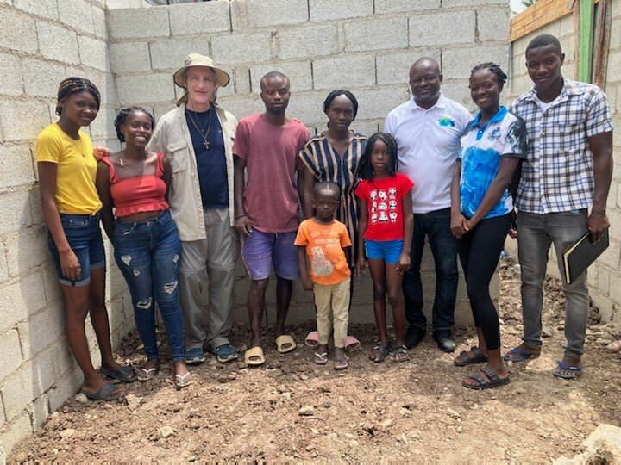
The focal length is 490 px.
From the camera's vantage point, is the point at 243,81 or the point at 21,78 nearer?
the point at 21,78

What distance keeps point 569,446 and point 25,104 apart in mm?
3605

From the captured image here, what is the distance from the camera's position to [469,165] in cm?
313

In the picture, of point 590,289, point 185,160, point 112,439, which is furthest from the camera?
point 590,289

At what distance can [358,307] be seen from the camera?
4320mm

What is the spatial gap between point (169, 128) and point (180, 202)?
53 centimetres

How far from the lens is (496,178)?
2.98 m

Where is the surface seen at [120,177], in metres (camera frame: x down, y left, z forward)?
(-0.35, 1.23, 3.19)

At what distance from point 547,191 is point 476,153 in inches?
20.2

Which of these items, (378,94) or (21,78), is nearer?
(21,78)

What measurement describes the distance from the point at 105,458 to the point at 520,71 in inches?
258

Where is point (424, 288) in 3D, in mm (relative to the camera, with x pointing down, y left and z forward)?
(486, -982, 4242)

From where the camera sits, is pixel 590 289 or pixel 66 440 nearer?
pixel 66 440

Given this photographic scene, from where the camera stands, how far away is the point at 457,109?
11.6 feet

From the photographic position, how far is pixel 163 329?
4430mm

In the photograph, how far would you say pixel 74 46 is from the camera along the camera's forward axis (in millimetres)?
3555

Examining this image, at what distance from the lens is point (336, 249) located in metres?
3.41

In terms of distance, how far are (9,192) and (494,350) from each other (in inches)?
121

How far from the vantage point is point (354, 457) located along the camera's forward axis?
257 centimetres

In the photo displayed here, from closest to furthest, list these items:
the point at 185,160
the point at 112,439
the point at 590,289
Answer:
the point at 112,439 < the point at 185,160 < the point at 590,289

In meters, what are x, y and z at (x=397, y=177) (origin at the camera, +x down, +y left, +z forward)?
(-0.38, -0.60, 3.43)

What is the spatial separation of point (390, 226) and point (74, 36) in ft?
8.67

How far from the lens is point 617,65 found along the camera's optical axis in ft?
13.5
